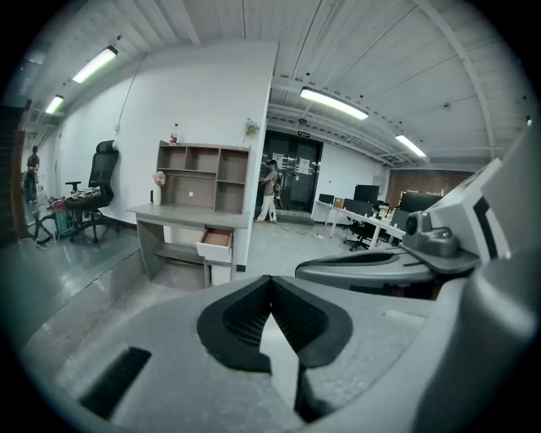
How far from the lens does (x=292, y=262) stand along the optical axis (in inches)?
68.09

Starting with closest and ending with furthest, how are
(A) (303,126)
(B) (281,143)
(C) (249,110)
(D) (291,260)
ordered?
1. (C) (249,110)
2. (D) (291,260)
3. (A) (303,126)
4. (B) (281,143)

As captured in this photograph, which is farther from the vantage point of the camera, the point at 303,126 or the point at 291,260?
the point at 303,126

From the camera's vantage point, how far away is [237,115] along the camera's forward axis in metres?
1.004

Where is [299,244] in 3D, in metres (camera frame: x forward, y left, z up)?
(2.366, -0.549, -0.584)

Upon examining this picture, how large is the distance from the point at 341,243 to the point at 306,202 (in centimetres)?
181.9

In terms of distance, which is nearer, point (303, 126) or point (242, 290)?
point (242, 290)

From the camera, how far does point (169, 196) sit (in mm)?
1103

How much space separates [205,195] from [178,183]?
12.46 inches

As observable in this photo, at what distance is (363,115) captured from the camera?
1.496 m

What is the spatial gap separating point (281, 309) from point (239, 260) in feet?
4.502

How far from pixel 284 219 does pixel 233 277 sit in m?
2.770

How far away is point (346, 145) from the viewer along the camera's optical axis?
3372mm

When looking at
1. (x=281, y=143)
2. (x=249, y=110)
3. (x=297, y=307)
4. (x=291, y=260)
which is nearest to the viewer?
(x=297, y=307)

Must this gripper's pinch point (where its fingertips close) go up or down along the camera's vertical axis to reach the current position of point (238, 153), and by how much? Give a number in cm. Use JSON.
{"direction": "up", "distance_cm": 61.7}

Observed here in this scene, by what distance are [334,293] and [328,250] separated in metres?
2.504

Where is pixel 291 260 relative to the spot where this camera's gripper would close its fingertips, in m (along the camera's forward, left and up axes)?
(1.692, -0.290, -0.620)

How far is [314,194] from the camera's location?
3943 mm

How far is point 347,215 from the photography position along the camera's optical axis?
242.1 cm

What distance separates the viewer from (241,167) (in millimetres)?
1129

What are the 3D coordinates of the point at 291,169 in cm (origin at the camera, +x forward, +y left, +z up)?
(383.2, -63.3, 140.3)

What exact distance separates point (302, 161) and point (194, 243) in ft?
12.209

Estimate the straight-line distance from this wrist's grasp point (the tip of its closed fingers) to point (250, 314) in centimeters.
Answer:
4.4

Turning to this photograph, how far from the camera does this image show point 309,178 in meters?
3.911

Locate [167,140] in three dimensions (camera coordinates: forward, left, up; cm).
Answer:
(97.2, 104.0, 74.3)

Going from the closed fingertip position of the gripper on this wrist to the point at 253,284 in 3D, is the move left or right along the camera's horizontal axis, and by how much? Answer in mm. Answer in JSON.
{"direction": "left", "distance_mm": 22}

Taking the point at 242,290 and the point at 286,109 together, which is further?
the point at 286,109
